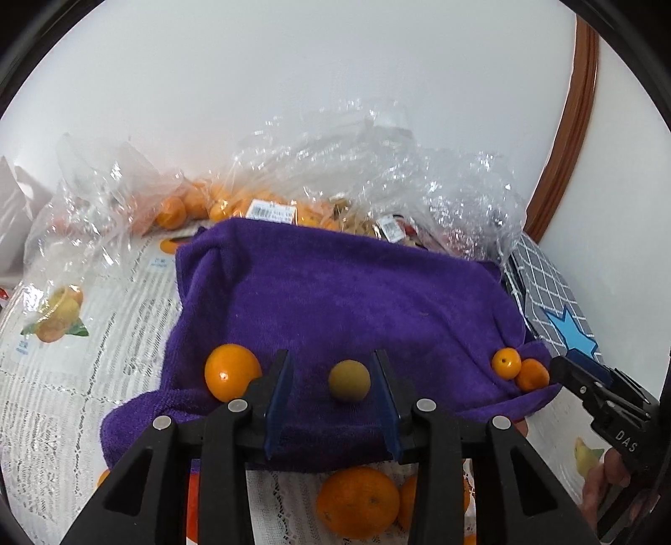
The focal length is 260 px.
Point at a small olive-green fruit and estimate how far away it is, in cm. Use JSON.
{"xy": [349, 380], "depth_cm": 14.7}
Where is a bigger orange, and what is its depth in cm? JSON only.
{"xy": [232, 371], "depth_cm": 12.5}
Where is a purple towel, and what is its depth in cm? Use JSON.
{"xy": [336, 294], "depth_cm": 24.1}
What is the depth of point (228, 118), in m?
0.28
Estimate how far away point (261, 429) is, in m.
0.07
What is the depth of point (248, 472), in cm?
11.0
